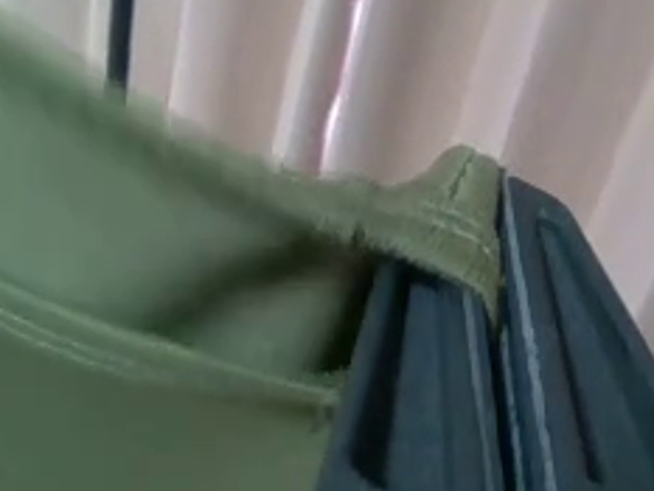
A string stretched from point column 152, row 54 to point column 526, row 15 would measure 51 centimetres.
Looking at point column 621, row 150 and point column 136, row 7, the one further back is point column 136, row 7.
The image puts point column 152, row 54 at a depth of 113 centimetres.
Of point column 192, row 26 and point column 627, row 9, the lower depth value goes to point column 627, row 9.
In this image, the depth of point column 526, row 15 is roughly 80 centimetres.
